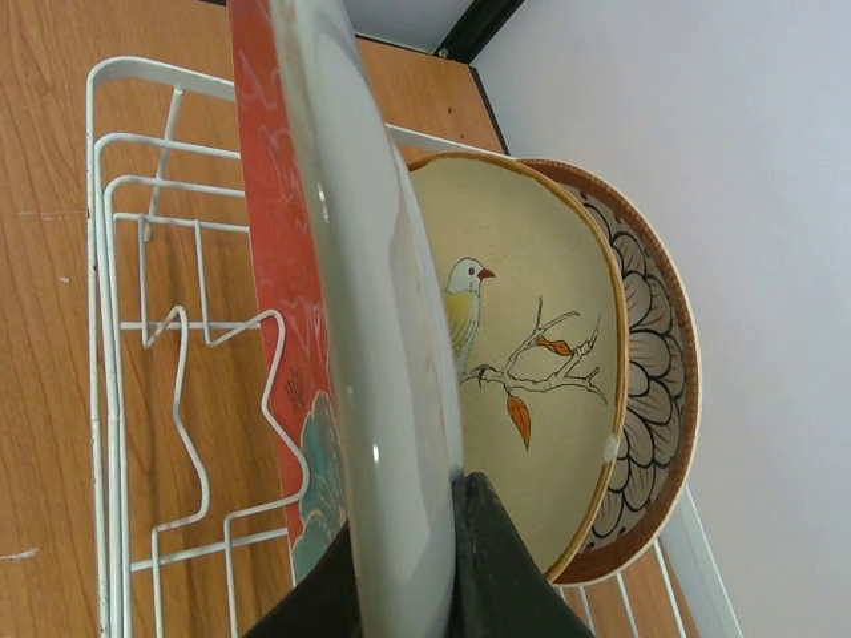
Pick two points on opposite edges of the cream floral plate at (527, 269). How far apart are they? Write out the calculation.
Physical size ≈ 14.7 cm
Edges: (503, 158), (575, 552)
Apparent size = √((575 - 503)² + (552 - 158)²) = 401 px
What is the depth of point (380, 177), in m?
0.070
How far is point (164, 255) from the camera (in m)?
0.294
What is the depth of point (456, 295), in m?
0.244
